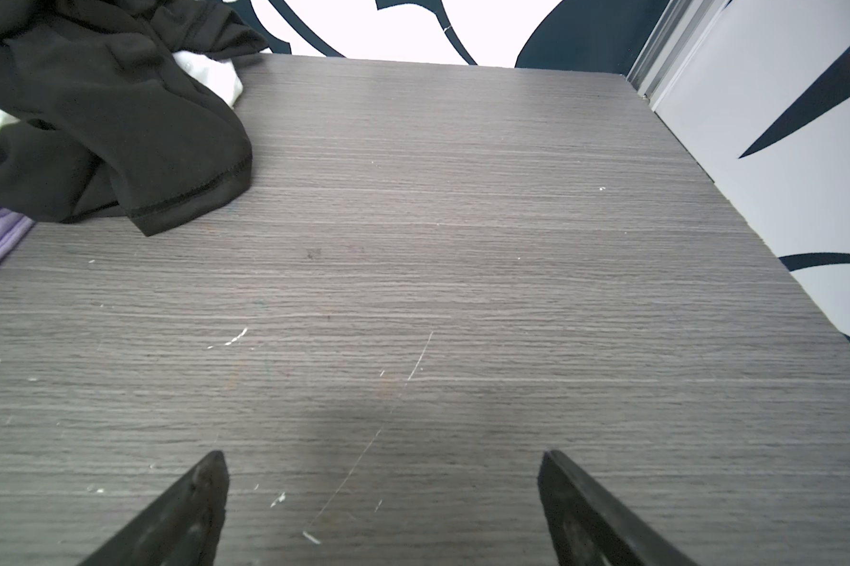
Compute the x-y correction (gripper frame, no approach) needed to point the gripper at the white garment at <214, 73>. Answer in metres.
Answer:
Move the gripper 0.143 metres left and 0.114 metres up.
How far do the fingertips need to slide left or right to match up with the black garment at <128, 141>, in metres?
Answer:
Roughly 0.143 metres left.
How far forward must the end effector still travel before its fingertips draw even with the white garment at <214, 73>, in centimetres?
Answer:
About 26.0 centimetres, forward only.
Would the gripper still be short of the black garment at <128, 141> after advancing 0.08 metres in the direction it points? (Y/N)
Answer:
Y.
